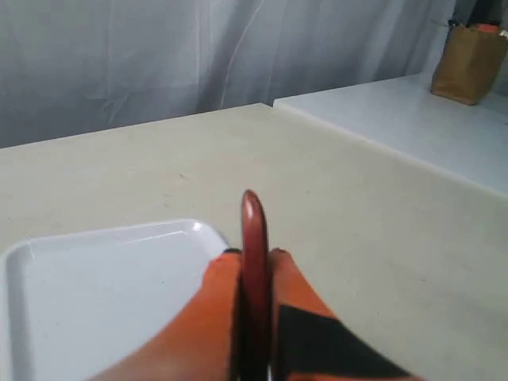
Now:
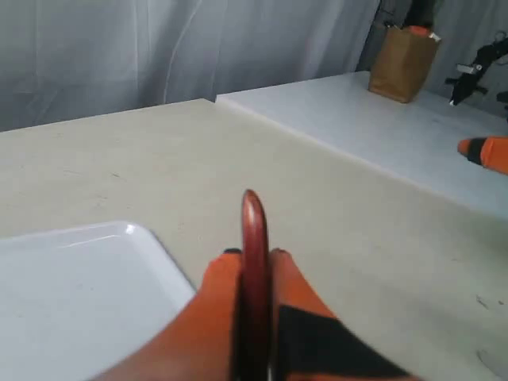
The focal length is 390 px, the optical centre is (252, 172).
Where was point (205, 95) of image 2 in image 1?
[262, 100]
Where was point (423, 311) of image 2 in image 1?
[500, 325]
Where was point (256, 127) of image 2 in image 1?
[314, 130]
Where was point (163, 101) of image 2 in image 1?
[221, 105]
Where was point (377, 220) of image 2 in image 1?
[446, 227]
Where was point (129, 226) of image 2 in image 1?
[196, 224]
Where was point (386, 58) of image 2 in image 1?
[452, 58]
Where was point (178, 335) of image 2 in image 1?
on the gripper
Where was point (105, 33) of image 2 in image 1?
[170, 41]
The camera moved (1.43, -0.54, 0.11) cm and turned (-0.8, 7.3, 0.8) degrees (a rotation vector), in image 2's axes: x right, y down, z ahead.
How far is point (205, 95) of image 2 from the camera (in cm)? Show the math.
In image 1: (262, 100)
Lens distortion: small
Without the rotation = (262, 100) rotated by (0.8, -7.3, -0.8) degrees = (211, 94)
Parallax in x = 211 - 205 = 6 px, too small to triangulate
Depth by eye ≈ 104.6 cm
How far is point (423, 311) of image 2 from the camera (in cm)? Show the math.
In image 1: (500, 325)
Lens distortion: small
Without the rotation = (500, 325) rotated by (0.8, -7.3, -0.8) degrees = (436, 306)
Parallax in x = 436 - 423 = 13 px
Pixels from centre = 436 - 252 = 184 px
Depth = (focal length · move right - pixels from centre · move ahead) / parallax = (390 · 1.43 - 184 · 0.11) / 13 = (557.7 - 20.24) / 13 = 537.46 / 13 = 41.3 cm
